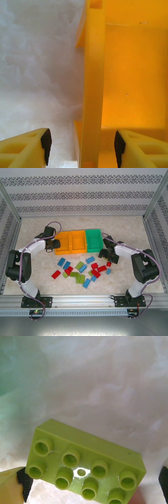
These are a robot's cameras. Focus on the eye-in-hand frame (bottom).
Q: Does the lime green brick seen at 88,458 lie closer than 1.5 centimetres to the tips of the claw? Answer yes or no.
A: No
